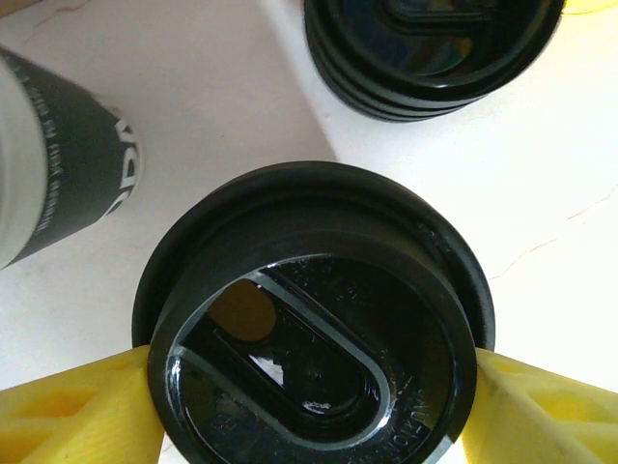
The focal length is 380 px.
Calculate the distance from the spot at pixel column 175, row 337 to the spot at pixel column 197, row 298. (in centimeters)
1.0 centimeters
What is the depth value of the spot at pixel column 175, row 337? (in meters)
0.077 meters
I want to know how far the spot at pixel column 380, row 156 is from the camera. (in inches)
7.8 inches
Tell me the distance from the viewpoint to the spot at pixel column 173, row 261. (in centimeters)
9.3 centimeters
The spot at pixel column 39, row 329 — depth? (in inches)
8.5 inches
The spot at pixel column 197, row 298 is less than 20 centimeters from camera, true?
yes
